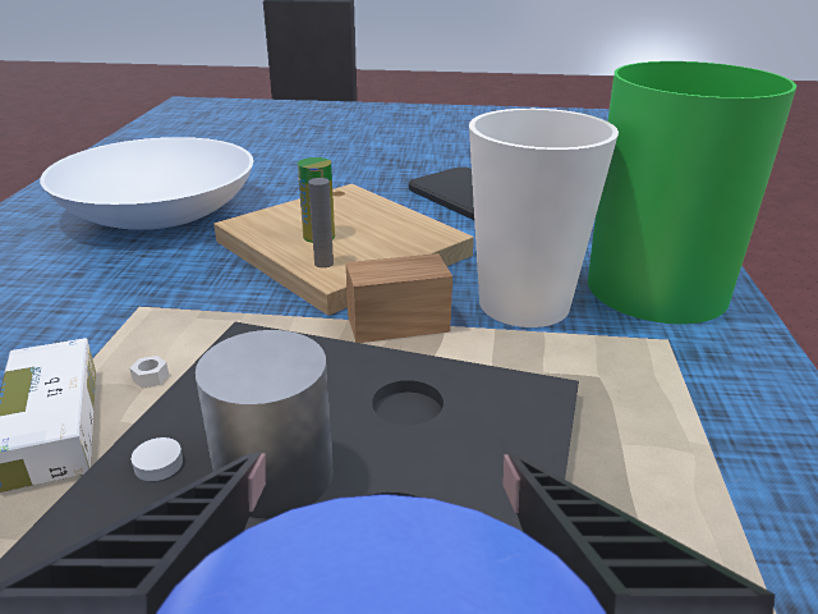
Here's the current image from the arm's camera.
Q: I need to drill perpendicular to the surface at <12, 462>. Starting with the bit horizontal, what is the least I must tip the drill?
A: 0°
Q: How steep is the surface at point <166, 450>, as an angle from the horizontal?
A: 0°
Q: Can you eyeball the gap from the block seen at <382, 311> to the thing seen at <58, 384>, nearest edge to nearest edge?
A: 6 inches
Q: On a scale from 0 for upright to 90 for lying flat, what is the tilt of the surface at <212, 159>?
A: 38°
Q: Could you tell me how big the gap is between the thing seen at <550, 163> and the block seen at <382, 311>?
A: 1 inch
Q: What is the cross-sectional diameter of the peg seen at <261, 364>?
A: 2 inches
